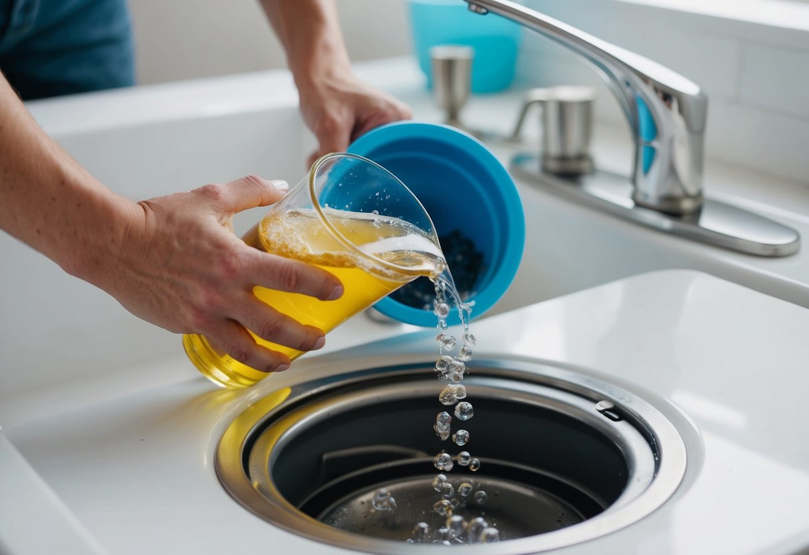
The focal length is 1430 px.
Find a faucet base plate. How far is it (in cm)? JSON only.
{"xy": [689, 227], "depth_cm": 115.2}
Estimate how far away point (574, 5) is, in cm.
153.0
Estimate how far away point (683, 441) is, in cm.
86.9
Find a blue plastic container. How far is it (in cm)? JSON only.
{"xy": [455, 202], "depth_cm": 109.3}
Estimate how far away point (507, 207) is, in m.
1.041
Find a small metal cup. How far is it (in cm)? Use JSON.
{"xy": [563, 127], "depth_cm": 129.2}
